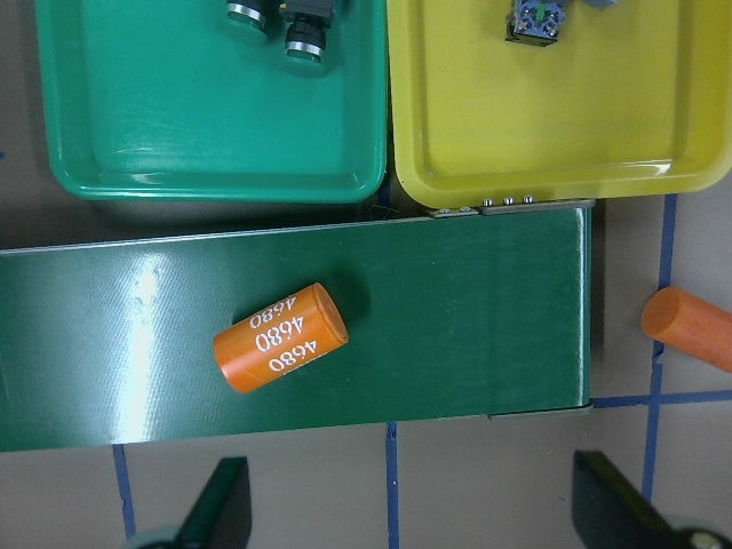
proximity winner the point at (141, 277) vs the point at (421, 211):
point at (141, 277)
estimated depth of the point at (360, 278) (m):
0.38
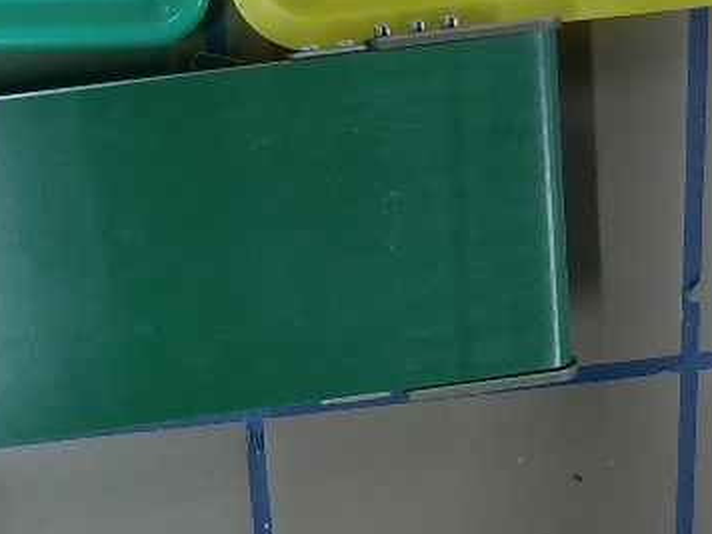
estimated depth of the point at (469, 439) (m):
0.51
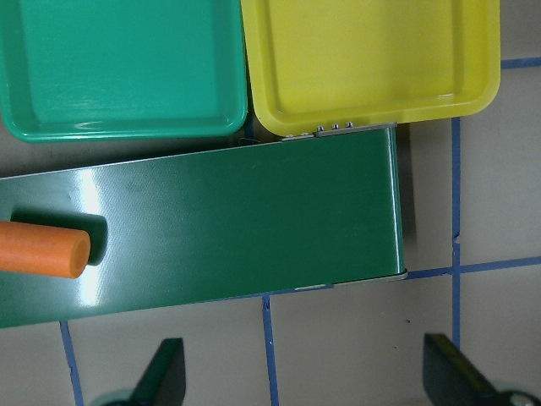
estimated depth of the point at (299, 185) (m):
0.39
